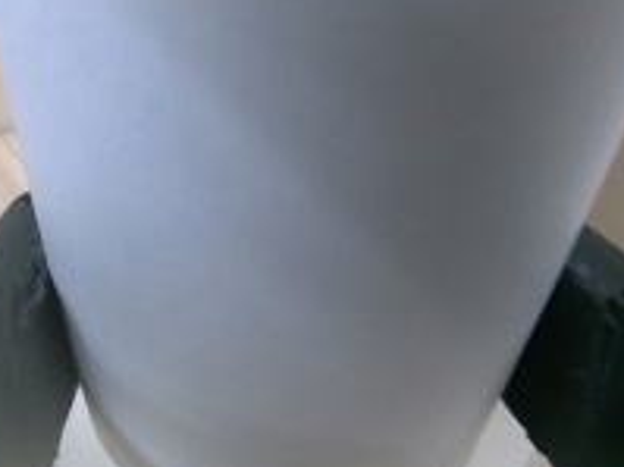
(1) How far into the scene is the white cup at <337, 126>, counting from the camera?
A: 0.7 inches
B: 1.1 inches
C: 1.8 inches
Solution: C
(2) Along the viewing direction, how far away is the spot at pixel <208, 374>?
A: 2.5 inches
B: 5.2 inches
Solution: A
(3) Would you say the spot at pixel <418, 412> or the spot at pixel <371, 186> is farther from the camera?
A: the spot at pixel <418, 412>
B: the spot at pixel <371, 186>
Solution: A
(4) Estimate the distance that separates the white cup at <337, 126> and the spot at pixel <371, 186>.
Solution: 0.2 inches
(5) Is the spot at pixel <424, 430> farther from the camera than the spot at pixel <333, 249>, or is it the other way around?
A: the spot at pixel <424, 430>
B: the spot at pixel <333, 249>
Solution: A
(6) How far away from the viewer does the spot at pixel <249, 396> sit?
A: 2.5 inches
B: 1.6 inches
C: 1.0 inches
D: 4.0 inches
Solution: A
